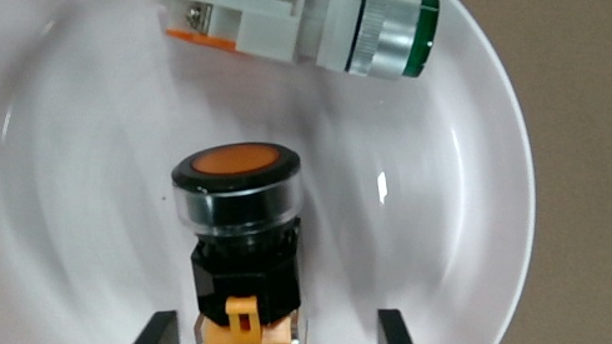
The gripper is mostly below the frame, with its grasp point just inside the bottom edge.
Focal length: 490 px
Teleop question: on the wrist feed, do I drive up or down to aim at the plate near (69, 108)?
Up
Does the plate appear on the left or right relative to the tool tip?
Left
